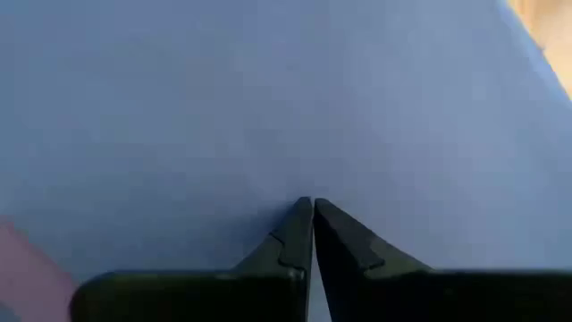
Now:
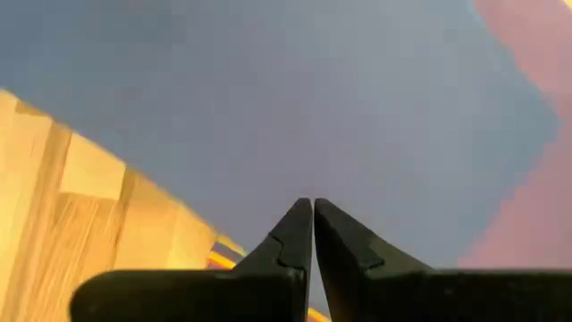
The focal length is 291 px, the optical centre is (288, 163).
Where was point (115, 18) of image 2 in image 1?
out of view
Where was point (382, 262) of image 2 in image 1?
on the gripper
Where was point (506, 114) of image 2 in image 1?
[436, 191]
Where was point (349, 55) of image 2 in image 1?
[129, 40]
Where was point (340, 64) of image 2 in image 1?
[100, 61]
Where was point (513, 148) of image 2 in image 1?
[445, 252]
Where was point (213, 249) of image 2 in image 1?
out of view
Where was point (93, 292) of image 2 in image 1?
on the gripper
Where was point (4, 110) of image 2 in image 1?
out of view
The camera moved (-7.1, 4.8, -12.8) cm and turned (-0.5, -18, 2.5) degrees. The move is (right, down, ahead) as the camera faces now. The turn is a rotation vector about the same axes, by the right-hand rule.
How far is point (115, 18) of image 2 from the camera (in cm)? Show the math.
Match in image 1: out of view, so can't triangulate
Depth: about 22.4 cm
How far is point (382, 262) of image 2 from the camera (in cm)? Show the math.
Match in image 1: it moves with the camera, so can't triangulate
Depth: about 6.0 cm
